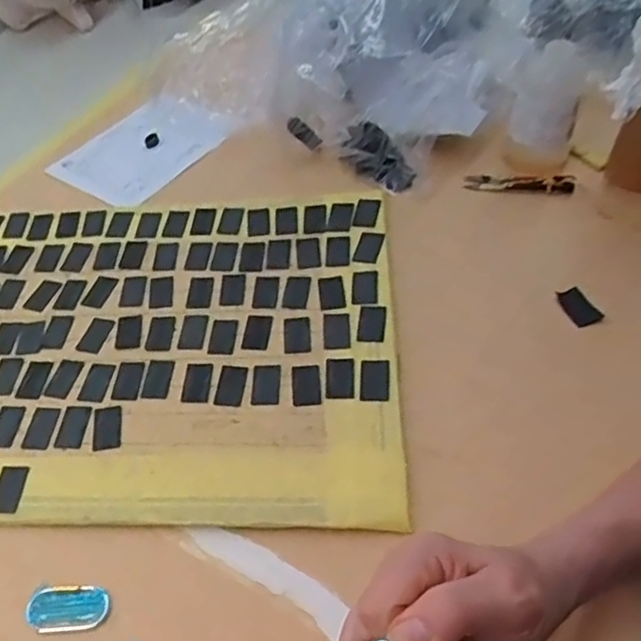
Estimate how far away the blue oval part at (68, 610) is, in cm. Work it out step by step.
Edges: (25, 612), (111, 607)
True size ≈ 6.1 cm
Apparent size = √((111 - 25)² + (612 - 607)²) = 86 px
Focal length ≈ 650 px
Depth = focal length × true size / apparent size = 650 × 6.1 / 86 = 46.1 cm
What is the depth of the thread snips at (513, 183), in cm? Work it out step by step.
Edges: (463, 184), (576, 184)
True size ≈ 11.5 cm
Apparent size = 576 - 463 = 113 px
Depth = focal length × true size / apparent size = 650 × 11.5 / 113 = 66.2 cm
